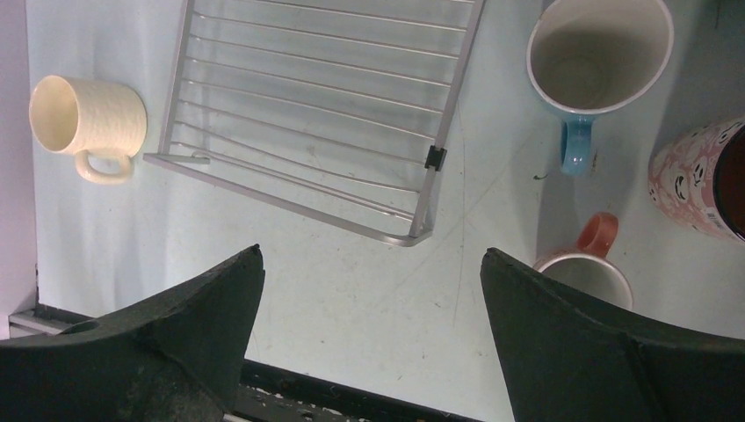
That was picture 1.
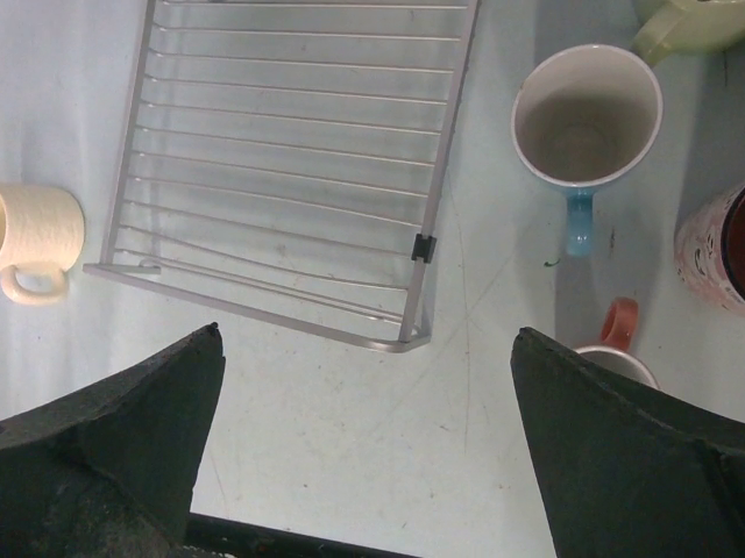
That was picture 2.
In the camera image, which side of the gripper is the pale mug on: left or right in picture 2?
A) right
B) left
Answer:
A
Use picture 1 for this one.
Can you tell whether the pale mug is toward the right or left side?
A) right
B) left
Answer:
A
